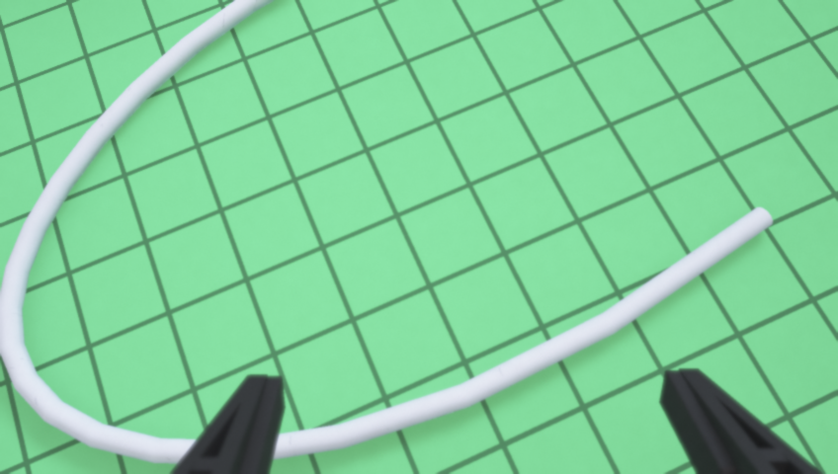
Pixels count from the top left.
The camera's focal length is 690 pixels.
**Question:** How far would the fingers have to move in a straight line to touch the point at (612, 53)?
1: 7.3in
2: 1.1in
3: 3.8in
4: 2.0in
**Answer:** 3: 3.8in

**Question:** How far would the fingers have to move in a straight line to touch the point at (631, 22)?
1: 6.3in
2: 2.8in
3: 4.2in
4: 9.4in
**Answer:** 3: 4.2in

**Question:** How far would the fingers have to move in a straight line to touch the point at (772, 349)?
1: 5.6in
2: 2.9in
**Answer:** 2: 2.9in

